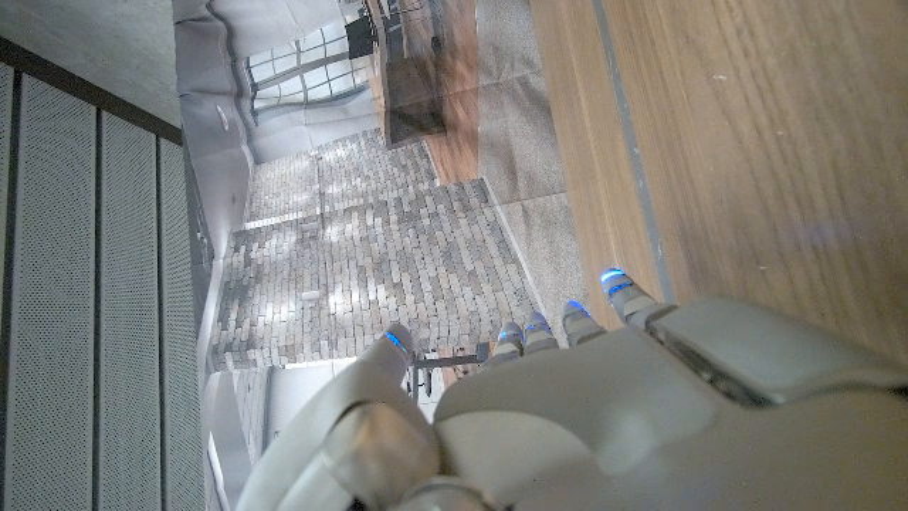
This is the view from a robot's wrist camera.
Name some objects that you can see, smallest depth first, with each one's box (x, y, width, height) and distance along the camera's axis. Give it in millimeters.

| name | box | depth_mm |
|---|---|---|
| grey perforated panel | [98, 114, 62, 396] | 1142 |
| grey perforated panel | [160, 141, 44, 369] | 1301 |

